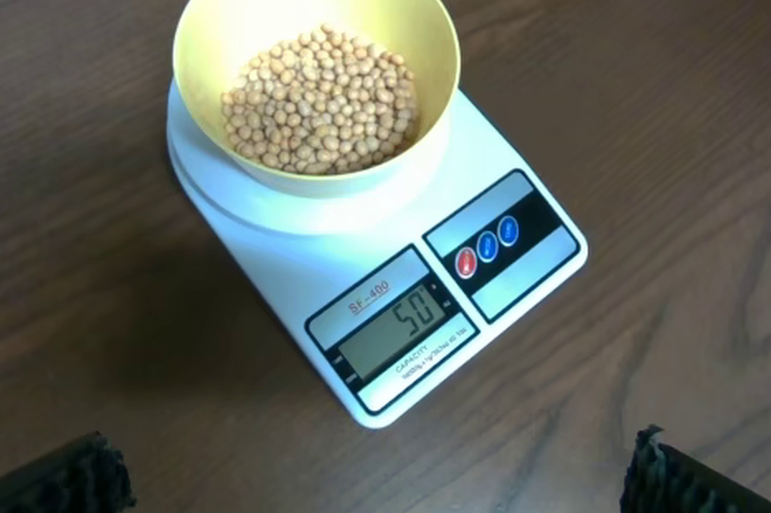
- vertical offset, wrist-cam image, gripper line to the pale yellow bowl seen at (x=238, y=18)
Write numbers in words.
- up: three inches
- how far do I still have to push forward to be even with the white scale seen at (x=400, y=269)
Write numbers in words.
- seven inches
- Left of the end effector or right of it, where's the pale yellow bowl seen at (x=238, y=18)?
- left
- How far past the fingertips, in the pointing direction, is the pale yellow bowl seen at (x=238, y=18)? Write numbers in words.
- eight inches
